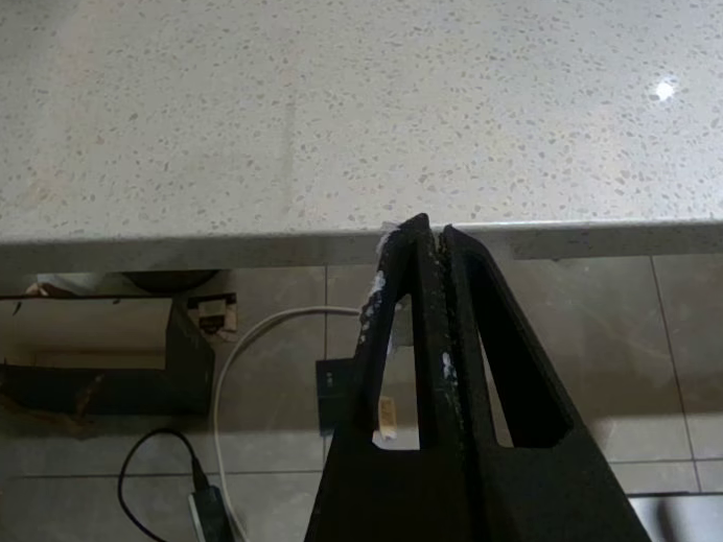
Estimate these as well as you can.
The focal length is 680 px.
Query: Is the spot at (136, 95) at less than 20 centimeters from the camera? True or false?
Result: false
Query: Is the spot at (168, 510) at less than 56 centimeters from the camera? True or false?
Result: false
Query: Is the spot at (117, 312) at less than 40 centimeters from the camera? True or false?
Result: false
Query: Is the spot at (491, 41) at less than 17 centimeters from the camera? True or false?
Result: false
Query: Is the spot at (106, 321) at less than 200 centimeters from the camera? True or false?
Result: true
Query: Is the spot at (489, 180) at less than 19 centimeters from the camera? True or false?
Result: false
